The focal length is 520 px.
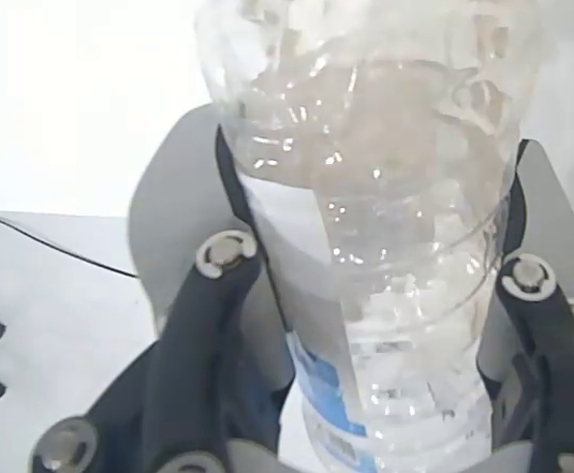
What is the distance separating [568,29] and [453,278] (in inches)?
3.93

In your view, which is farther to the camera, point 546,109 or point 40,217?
point 40,217

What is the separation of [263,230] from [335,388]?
46 millimetres

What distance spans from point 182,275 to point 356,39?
5.1 centimetres

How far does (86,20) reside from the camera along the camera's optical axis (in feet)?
0.665

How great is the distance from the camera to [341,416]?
13.0cm

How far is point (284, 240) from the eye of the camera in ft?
0.311

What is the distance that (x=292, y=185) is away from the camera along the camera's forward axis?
0.282 feet

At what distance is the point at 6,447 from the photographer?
240.4 cm

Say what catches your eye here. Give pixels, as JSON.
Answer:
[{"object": "clear bottle", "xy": [359, 44]}]

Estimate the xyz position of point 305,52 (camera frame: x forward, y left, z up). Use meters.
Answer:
(0.074, -0.002, 0.027)

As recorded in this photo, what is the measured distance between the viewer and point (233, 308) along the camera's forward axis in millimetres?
86

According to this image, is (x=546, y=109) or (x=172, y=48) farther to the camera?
(x=172, y=48)

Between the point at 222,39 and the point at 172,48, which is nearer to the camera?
the point at 222,39

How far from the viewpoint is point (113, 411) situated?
80mm

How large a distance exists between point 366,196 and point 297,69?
2.3 centimetres

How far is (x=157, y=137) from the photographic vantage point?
23.2cm

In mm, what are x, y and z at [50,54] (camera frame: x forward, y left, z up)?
(220, 98, 75)
